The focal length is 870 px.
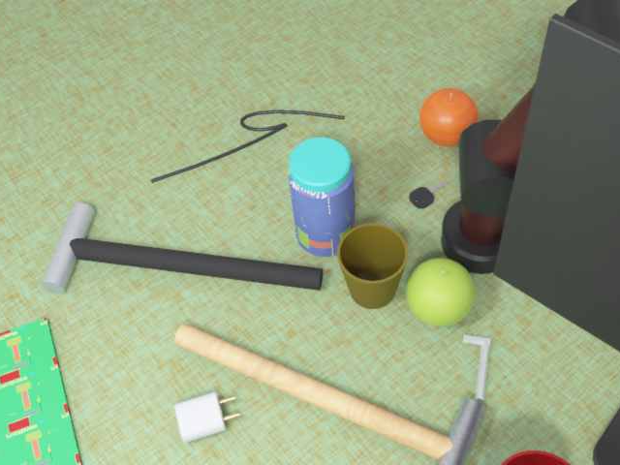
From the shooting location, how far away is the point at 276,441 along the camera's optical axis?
2.940ft

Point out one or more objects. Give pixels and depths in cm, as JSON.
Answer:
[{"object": "charger", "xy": [201, 417], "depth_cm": 88.9}, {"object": "hammer", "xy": [343, 401], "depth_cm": 88.8}]

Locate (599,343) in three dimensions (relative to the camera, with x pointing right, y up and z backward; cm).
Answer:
(31.1, -12.0, -93.2)

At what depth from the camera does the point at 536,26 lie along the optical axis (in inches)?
47.22

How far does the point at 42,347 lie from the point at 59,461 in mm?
134

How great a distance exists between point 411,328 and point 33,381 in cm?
40.9

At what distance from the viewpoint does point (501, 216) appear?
927mm

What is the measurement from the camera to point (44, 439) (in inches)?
35.54

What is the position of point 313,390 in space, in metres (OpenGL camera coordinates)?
(0.004, -0.162, -0.897)

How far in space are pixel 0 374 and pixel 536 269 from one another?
57.1 cm

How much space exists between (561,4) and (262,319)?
0.633 meters

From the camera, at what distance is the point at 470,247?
0.968 meters

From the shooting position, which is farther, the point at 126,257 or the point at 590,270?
the point at 126,257

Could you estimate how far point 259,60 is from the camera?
1195mm

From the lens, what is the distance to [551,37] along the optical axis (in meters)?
0.607

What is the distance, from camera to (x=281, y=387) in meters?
0.909

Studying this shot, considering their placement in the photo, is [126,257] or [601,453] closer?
[601,453]
